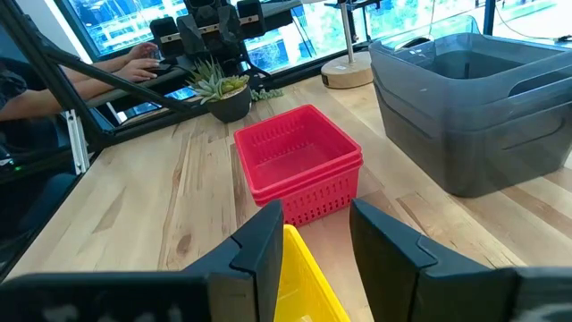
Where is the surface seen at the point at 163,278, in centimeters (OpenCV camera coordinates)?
(-1.5, 1.4, 3.4)

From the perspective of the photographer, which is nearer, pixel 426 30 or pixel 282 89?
pixel 426 30

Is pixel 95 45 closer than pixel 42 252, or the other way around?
pixel 42 252

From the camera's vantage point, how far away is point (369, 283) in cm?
8.5

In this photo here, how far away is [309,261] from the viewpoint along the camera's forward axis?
18.7 centimetres

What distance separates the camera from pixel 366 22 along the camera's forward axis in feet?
10.64

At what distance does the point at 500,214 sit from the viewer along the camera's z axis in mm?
264

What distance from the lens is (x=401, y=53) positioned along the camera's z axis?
0.39 meters

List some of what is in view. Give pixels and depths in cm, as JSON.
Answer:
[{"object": "small potted plant", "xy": [219, 89], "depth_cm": 58.5}]

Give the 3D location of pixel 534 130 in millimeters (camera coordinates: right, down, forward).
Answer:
(215, -28, 252)

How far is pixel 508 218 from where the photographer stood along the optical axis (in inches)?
10.15

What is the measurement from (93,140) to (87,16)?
318.6 centimetres

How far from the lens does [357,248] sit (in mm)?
95

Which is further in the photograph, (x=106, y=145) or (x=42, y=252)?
(x=106, y=145)

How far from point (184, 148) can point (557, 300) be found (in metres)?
0.59

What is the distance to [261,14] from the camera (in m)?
0.51

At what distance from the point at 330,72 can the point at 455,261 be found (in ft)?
1.96

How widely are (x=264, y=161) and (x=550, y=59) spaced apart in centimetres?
32.0
